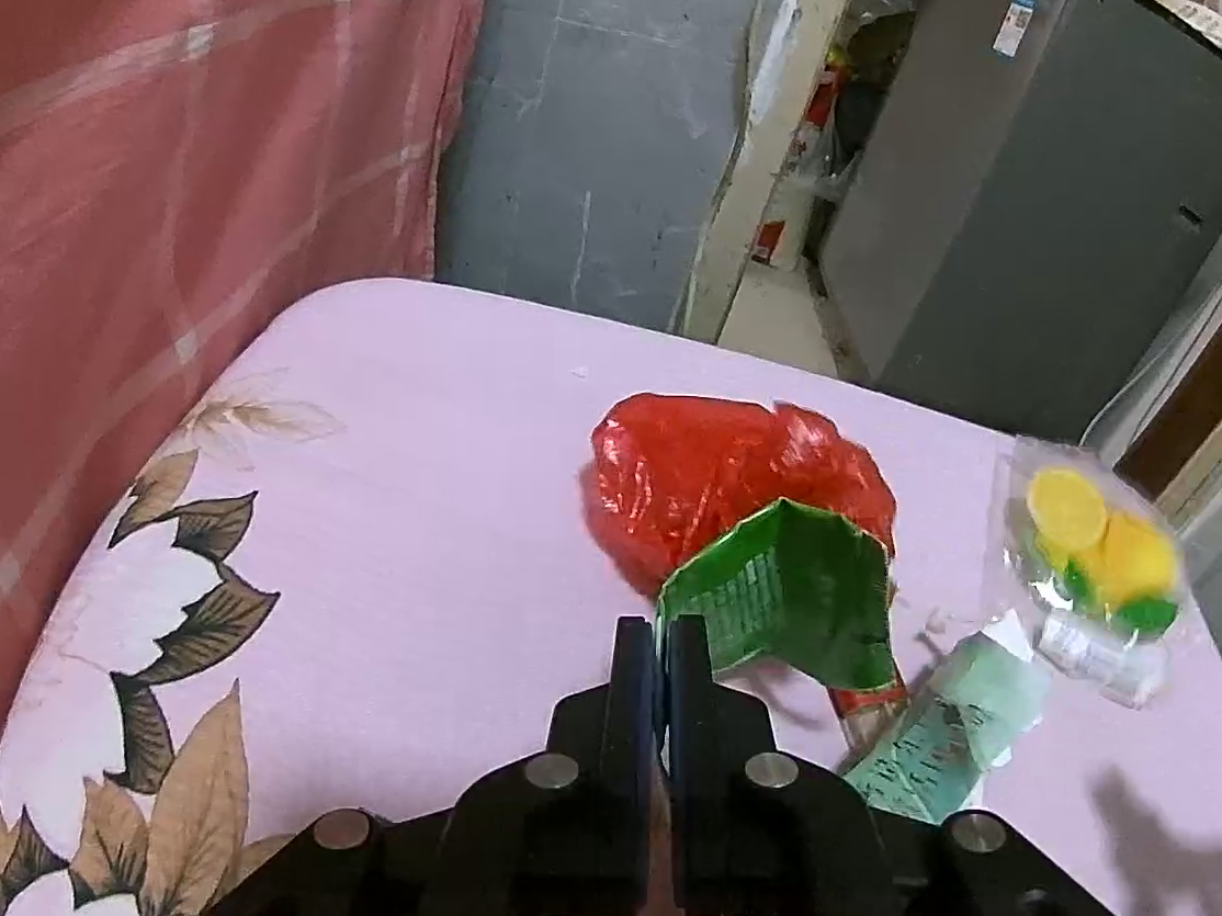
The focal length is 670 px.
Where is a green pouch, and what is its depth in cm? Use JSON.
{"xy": [785, 604], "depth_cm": 13.7}
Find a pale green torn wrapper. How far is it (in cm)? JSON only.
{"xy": [945, 731], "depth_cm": 14.8}
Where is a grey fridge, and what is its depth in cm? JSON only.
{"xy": [1032, 166], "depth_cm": 77.7}
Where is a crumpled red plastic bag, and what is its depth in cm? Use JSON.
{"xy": [714, 473], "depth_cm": 16.9}
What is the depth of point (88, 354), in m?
0.135
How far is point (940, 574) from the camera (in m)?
0.234
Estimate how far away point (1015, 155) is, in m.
0.771
